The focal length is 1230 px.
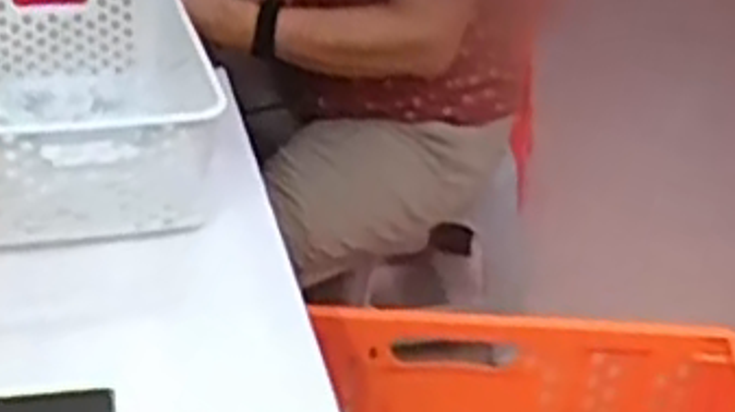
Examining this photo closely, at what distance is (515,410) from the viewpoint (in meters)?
1.350

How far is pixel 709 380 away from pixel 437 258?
0.690 metres

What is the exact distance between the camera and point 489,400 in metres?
1.340

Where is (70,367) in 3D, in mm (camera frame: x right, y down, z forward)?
(-213, 116, 890)

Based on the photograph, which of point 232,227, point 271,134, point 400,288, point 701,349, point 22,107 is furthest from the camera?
point 400,288

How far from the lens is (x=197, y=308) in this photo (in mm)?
929

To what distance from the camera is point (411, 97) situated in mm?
1393

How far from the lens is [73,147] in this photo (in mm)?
937

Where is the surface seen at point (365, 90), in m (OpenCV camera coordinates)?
(-0.002, -0.134, 1.418)

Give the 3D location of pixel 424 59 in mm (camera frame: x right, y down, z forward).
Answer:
(63, -163, 1366)

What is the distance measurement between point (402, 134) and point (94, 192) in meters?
0.499

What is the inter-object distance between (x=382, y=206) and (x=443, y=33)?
0.229 metres

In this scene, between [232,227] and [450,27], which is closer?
[232,227]

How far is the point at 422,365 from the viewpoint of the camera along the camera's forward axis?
1313 millimetres

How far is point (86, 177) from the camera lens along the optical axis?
3.123ft

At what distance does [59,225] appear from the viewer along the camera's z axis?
972 millimetres

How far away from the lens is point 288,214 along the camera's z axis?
1.358 m

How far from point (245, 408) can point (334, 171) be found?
2.010ft

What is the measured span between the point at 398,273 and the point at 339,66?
2.031ft

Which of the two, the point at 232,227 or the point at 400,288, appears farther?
the point at 400,288

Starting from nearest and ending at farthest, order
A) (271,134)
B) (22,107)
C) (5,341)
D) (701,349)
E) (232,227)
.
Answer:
(5,341) → (232,227) → (22,107) → (701,349) → (271,134)

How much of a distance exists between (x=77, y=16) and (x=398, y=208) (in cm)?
46.0
